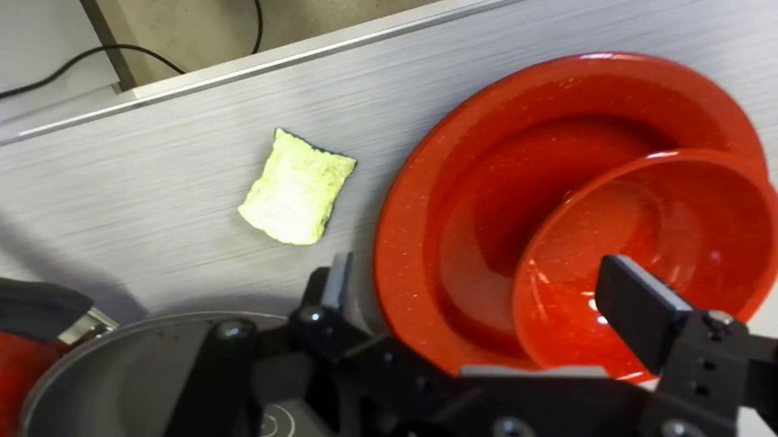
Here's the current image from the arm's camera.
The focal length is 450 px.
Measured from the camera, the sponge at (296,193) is 28.6 centimeters away.
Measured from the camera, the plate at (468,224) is 30.1 centimeters away.
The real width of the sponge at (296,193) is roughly 4.9 centimeters.
